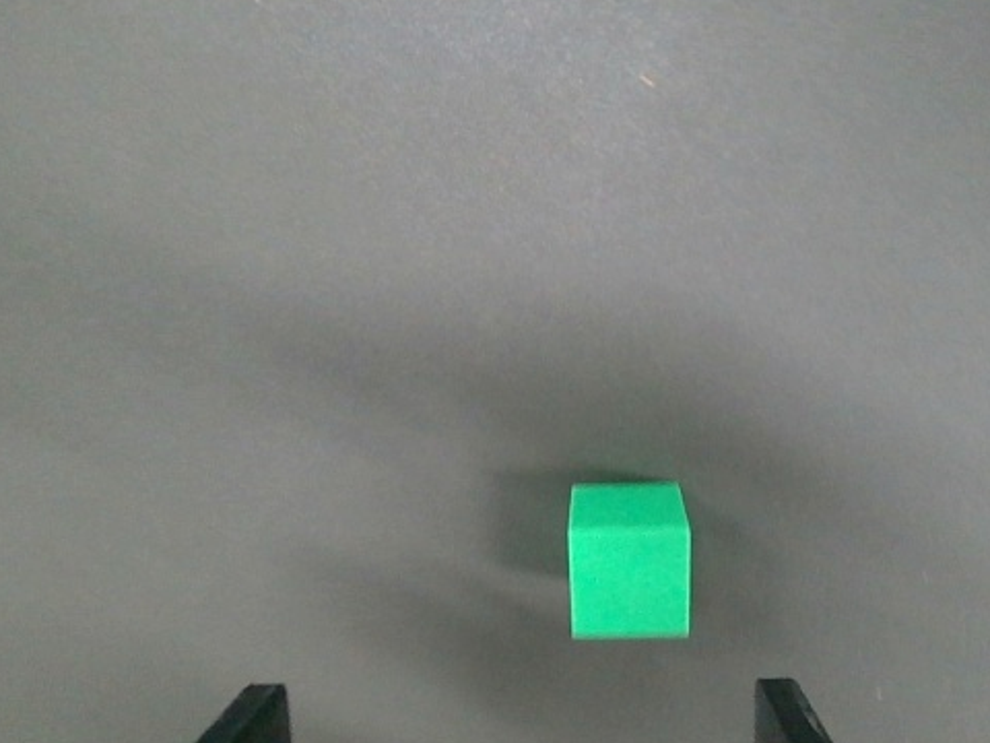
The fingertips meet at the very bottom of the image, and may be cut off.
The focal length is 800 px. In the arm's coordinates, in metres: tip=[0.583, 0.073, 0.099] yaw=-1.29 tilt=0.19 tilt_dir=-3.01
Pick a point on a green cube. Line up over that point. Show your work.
Green cube: pixel (632, 552)
Spot straight below the gripper: (552, 536)
Gap right in the picture: about 0.025 m
Gap up in the picture: about 0.010 m
Picture right, in the arm's axes = (cos(yaw), sin(yaw)) = (cos(-1.29), sin(-1.29)) = (0.277, -0.961)
Picture up, in the arm's axes = (-sin(yaw), cos(yaw)) = (0.961, 0.277)
Move = gap right * picture right + gap up * picture up = 0.025 * (0.277, -0.961) + 0.010 * (0.961, 0.277) = (0.017, -0.021) m
Goal = tip + move = (0.583, 0.073) + (0.017, -0.021) = (0.600, 0.052) m
Distance to move = sqrt(0.017^2 + (-0.021)^2) = 0.027 m
Already lined up (within 0.02 m)? 0.027 >= 0.02, so no
